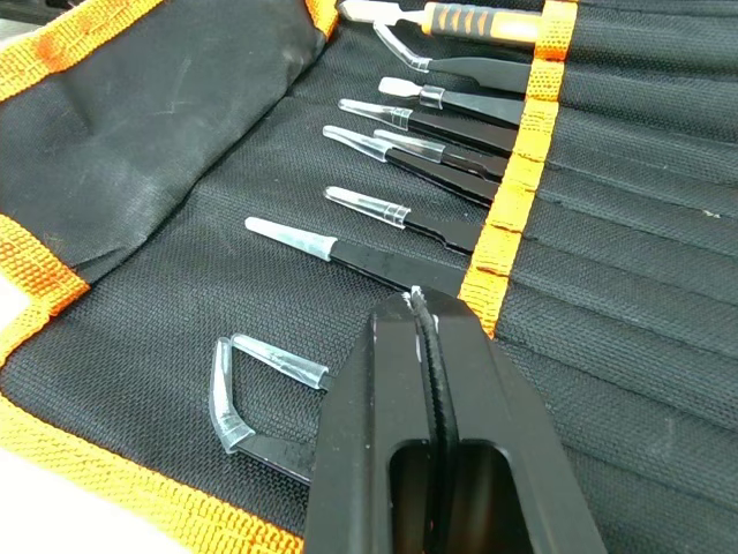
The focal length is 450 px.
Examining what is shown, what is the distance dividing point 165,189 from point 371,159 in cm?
6.2

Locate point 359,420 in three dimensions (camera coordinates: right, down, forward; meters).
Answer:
(-0.001, 0.020, 0.062)

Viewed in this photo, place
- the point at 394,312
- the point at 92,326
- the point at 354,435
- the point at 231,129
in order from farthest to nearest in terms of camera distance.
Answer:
the point at 231,129, the point at 92,326, the point at 394,312, the point at 354,435

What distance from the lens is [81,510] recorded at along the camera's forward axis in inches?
3.49

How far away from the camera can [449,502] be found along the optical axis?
62 mm

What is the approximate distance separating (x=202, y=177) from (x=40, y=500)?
0.091m

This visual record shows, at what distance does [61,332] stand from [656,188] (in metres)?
0.160

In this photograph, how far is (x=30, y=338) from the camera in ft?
0.357

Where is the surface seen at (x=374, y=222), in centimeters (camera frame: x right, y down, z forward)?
(0.2, -1.4, 12.7)

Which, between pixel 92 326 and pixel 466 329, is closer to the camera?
pixel 466 329

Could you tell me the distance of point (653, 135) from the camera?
0.137 m

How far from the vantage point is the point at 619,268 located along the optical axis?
0.110 meters

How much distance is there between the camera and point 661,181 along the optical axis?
0.421 ft

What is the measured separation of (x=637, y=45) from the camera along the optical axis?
137 millimetres

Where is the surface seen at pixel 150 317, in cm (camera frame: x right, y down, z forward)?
(-5.3, 1.1, 11.2)

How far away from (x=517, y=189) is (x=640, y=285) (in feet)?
0.132

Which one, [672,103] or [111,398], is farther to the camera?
[672,103]

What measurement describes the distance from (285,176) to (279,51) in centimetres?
5.7

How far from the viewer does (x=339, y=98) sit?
15.9cm

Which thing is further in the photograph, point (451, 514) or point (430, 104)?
point (430, 104)

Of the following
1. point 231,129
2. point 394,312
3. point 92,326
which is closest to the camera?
point 394,312

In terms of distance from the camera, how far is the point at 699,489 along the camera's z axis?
83 millimetres

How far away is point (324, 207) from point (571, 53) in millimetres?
92
